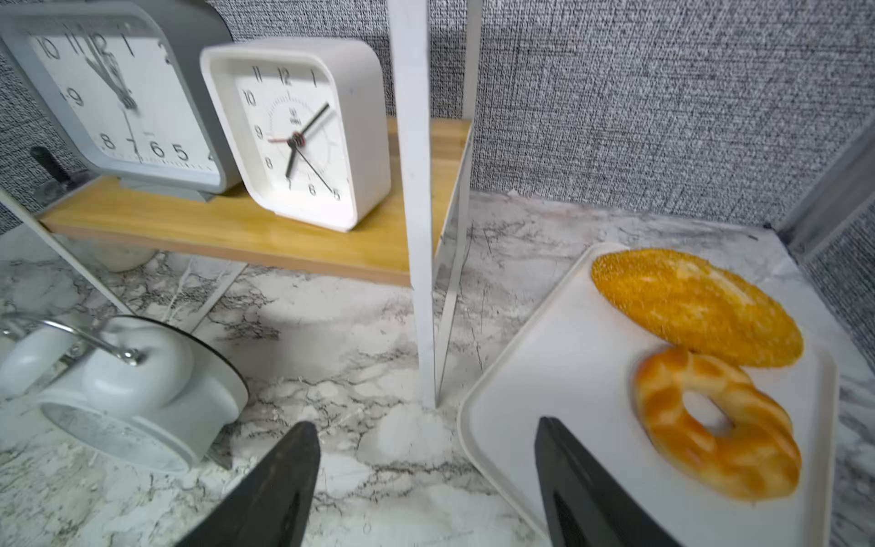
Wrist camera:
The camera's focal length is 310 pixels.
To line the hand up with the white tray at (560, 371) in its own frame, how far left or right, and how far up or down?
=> right by 4.9 inches; down by 4.9 inches
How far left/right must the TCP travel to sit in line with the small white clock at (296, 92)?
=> left by 2.5 inches
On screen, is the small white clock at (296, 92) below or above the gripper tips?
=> above
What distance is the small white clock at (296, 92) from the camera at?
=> 5.8 inches
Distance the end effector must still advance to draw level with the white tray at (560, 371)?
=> 6.2 inches
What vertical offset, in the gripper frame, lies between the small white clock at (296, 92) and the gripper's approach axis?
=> up by 3.6 inches
